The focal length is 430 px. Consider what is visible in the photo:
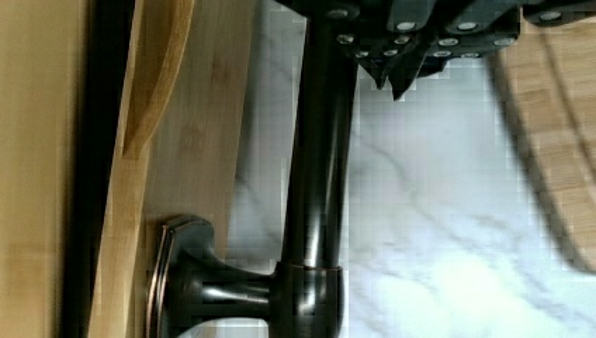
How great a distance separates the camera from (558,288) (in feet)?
0.72

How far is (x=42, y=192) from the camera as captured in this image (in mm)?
128

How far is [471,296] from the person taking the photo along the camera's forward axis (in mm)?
224

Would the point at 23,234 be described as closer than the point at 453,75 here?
Yes

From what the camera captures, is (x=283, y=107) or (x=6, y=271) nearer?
(x=6, y=271)

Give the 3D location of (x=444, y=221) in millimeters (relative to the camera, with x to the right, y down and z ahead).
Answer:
(74, 30, 229)

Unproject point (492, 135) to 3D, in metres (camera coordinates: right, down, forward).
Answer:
(0.100, -0.015, 0.231)

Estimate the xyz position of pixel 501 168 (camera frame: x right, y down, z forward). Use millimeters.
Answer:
(103, 2, 229)

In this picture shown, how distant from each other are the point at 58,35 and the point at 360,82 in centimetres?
15.3

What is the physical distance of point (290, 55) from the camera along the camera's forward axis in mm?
245

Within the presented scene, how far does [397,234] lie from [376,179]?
0.03 metres

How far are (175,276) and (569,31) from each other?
0.22 metres

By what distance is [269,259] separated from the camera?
23.6 cm

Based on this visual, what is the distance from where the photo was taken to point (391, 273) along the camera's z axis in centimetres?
23.0

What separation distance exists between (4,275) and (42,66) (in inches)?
2.43

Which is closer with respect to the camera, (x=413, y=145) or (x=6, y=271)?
(x=6, y=271)

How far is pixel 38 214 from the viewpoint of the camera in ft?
0.42

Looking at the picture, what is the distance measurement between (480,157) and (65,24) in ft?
0.64

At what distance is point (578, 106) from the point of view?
0.704 ft

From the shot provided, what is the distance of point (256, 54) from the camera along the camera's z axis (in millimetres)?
248

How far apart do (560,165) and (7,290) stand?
234mm
